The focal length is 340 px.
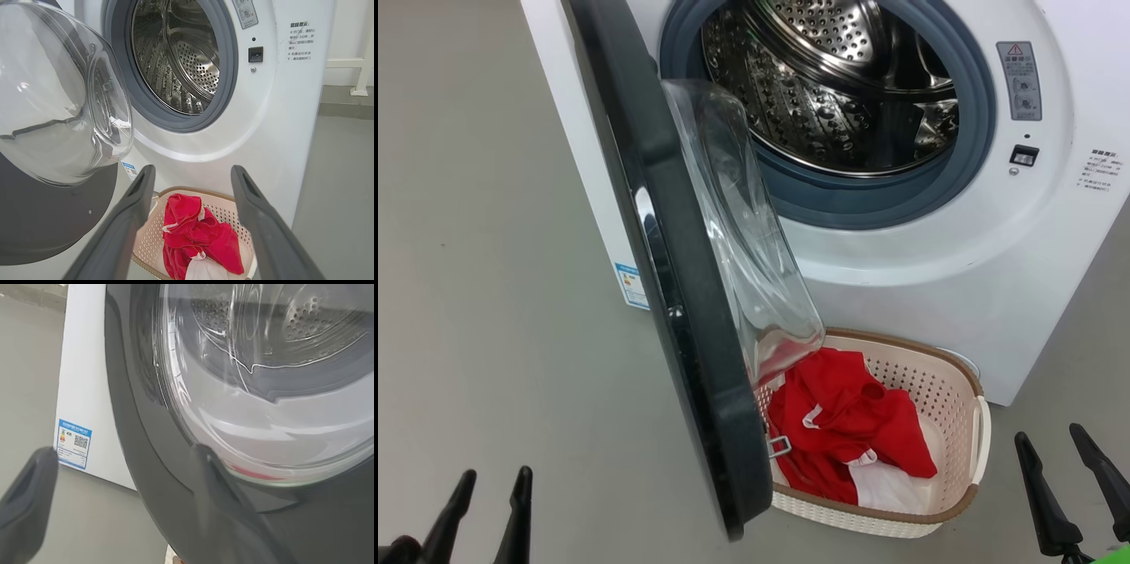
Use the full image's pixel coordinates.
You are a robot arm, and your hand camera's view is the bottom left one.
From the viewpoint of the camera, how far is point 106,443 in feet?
2.082

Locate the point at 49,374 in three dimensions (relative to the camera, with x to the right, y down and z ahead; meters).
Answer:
(-0.400, -0.144, 0.935)

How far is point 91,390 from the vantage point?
1.866ft

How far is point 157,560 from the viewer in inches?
24.05

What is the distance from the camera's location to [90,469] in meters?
0.681

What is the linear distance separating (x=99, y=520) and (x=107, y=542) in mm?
46

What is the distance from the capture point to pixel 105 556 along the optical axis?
1.927ft

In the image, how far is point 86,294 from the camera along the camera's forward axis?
0.473 metres

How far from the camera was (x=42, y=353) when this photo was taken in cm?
101.5

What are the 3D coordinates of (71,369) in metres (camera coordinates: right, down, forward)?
(-0.194, -0.093, 0.547)

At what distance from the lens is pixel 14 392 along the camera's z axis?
32.75 inches
